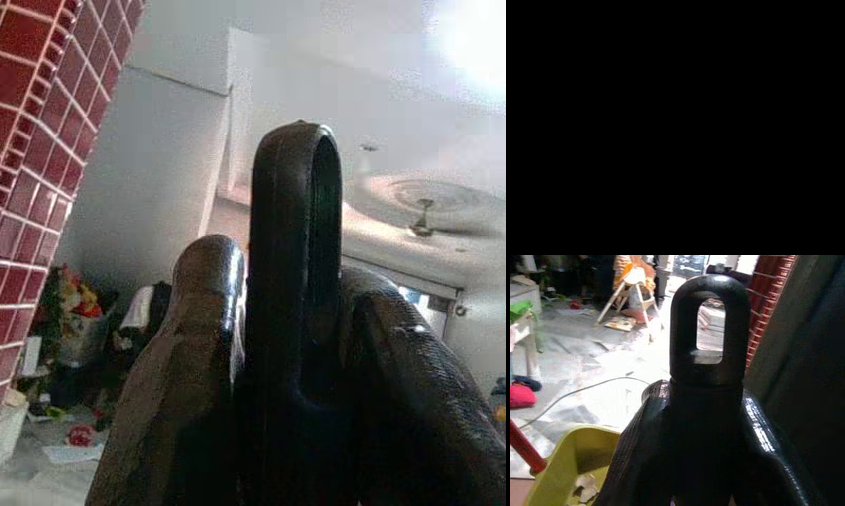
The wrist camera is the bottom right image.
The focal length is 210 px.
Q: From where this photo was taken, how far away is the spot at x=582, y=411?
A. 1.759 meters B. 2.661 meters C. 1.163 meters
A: C.
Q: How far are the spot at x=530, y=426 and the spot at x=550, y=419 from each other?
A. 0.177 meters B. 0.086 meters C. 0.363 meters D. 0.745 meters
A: B.
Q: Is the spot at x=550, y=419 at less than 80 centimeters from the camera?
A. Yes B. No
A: B.
